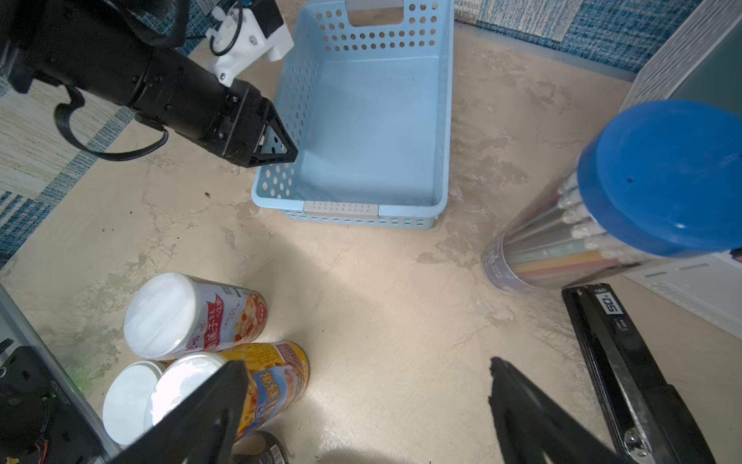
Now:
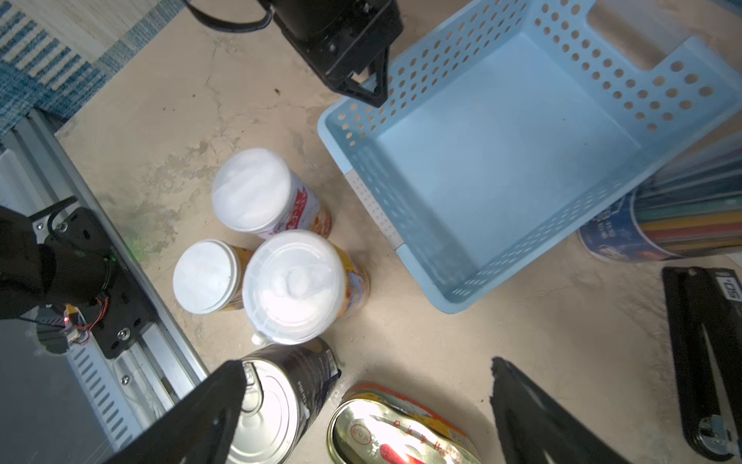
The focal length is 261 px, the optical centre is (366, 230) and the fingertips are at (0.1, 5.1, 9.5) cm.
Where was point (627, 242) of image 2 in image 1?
[513, 282]
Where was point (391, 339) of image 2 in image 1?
[336, 417]
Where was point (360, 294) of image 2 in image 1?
[287, 386]
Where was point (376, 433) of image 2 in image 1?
out of view
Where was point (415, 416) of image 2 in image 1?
out of view
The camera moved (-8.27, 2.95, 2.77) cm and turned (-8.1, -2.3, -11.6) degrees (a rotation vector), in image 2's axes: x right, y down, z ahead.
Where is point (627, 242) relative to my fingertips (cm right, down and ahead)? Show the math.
In image 1: (513, 282)
Lens distortion: small
Corrected for the turn = (513, 282) rotated by (8.1, 2.3, 11.6) degrees = (513, 275)
Disparity in x = 513 - 627 = -114 px
Pixels from centre = 513 - 366 = 147 px
Depth = (focal length * move right - pixels from centre * move ahead) / disparity = (261 * (-8.27) - 147 * 2.77) / (-114) = (-2158.47 - 407.19) / (-114) = -2565.66 / (-114) = 22.5 cm
Right of the camera = (x - centre x) * depth / focal length = (627 - 366) * 22.5 / 261 = 22.5 cm
Down from the camera = (y - centre y) * depth / focal length = (242 - 230) * 22.5 / 261 = 1.0 cm
From the fingertips = (right, down, depth) - fingertips = (22.5, 1.0, 22.5) - (0.1, 5.1, 9.5) = (22.4, -4.1, 13.0) cm
Between the fingers? no
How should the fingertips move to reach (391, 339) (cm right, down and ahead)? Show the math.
In image 1: (336, 417)
Lens distortion: small
Corrected for the turn = (336, 417) rotated by (8.1, 2.3, 11.6) degrees = (318, 358)
Disparity in x = 318 - 391 = -73 px
Pixels from centre = 318 - 366 = -48 px
Depth = (focal length * move right - pixels from centre * move ahead) / disparity = (261 * (-8.27) - (-48) * 2.77) / (-73) = (-2158.47 - (-132.96)) / (-73) = -2025.51 / (-73) = 27.7 cm
Right of the camera ~ 2.7 cm
Down from the camera ~ 10.8 cm
From the fingertips = (right, down, depth) - fingertips = (2.7, 10.8, 27.7) - (0.1, 5.1, 9.5) = (2.6, 5.7, 18.2) cm
Between the fingers? no
